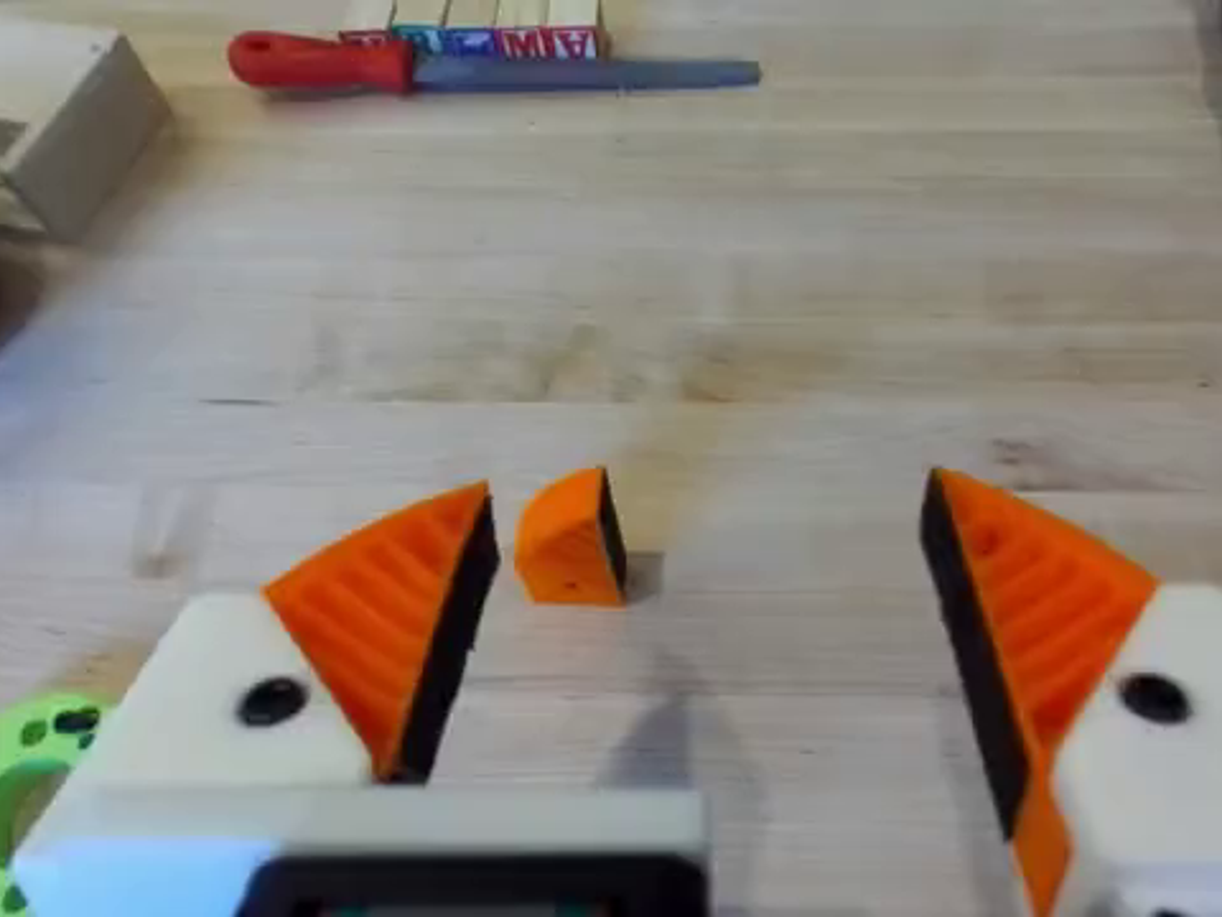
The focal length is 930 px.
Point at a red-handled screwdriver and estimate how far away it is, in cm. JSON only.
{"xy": [278, 62], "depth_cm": 53.7}
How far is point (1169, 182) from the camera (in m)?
0.50
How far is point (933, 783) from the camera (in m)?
0.35
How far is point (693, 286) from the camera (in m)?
0.47
